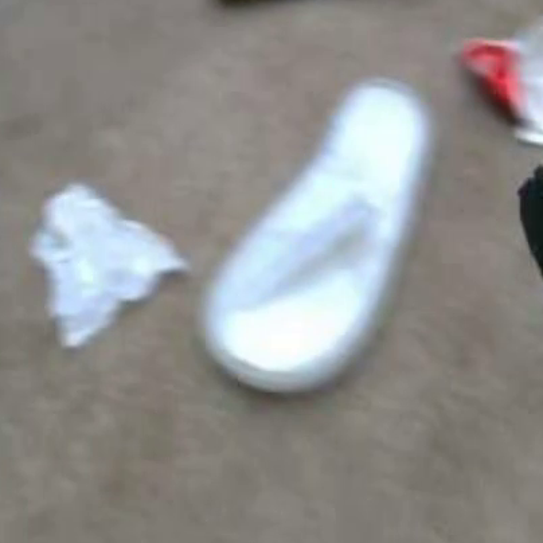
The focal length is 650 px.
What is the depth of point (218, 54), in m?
0.64
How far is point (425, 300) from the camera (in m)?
0.46
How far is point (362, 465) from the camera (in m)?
0.39
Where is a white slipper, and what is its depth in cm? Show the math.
Position in the image: (320, 243)
Endpoints: (237, 380), (429, 118)
Span in pixels = sqrt((429 - 237)^2 + (380 - 118)^2) = 325 px
Actual span: about 24.8 cm
Distance from the camera = focal length * actual span / span in pixels = 650 * 24.8 / 325 = 49.6 cm
